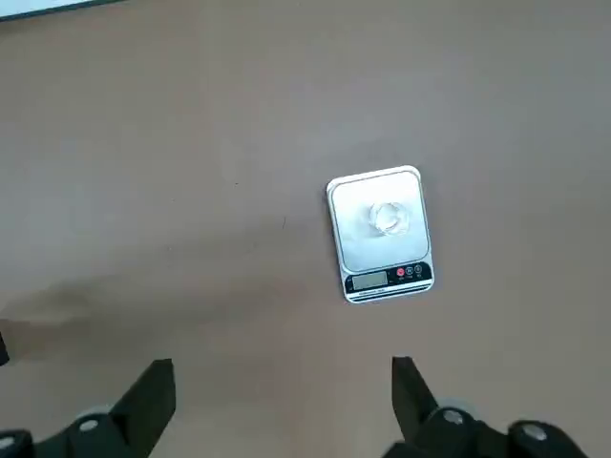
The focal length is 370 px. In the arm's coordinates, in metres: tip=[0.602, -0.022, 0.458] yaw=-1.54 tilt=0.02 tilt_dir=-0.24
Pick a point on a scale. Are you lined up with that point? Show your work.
Scale: pixel (376, 207)
Going straight down, the gripper lands at: (301, 236)
Error right in the image ≈ 0.116 m
Error up in the image ≈ 0.048 m
Image right, in the arm's axes = (cos(yaw), sin(yaw)) = (cos(-1.54), sin(-1.54)) = (0.031, -1.000)
Image up, in the arm's axes = (-sin(yaw), cos(yaw)) = (1.000, 0.031)
Move = error right × image right + error up × image up = 0.116 × (0.031, -1.000) + 0.048 × (1.000, 0.031) = (0.052, -0.115) m
Goal = tip + move = (0.602, -0.022) + (0.052, -0.115) = (0.654, -0.137) m
Length of the move = √(0.052² + (-0.115)²) = 0.126 m
Lined up (within 0.02 m)? 0.126 ≥ 0.02, so no
